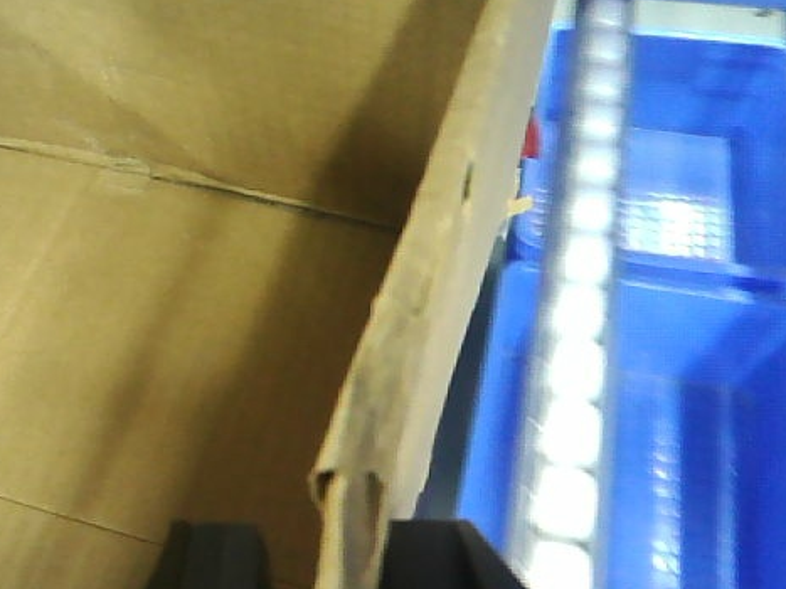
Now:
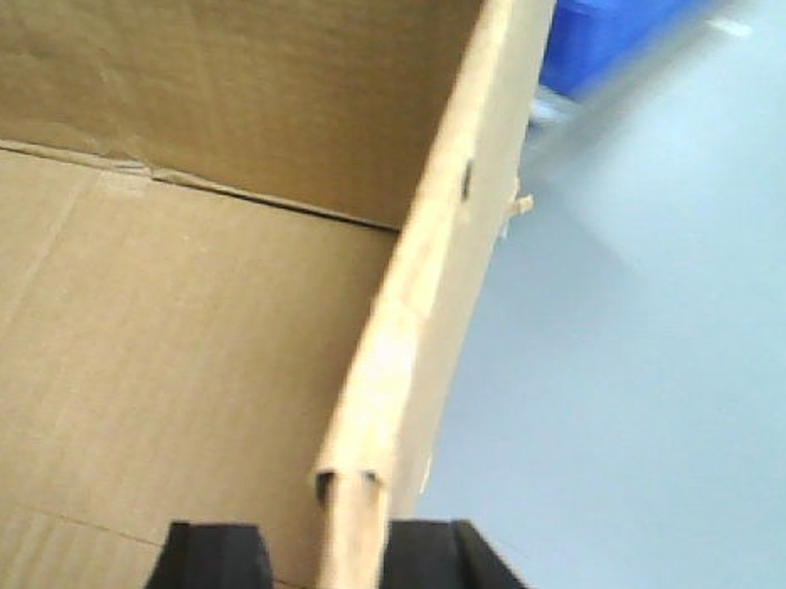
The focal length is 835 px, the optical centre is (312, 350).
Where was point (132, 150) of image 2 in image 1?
[131, 148]
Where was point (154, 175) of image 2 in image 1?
[153, 174]
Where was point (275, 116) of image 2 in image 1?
[274, 114]
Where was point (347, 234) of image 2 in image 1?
[345, 233]
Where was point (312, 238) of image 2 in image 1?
[311, 235]
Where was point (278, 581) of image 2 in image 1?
[277, 581]
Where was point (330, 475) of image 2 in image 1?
moved
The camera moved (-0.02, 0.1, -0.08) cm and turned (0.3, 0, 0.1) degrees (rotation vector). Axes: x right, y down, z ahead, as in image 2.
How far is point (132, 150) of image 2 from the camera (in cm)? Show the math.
Match in image 1: (131, 148)
Lens distortion: small
Without the rotation = (131, 148) rotated by (-0.3, 0, -0.1) degrees = (131, 153)
Parallax in y = 153 - 150 = 3 px, too small to triangulate
Estimated depth: about 35.3 cm
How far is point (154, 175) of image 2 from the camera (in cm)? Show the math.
Match in image 1: (153, 174)
Lens distortion: small
Without the rotation = (153, 174) rotated by (-0.3, 0, -0.1) degrees = (153, 179)
Parallax in y = 179 - 175 = 4 px, too small to triangulate
Estimated depth: about 35.9 cm
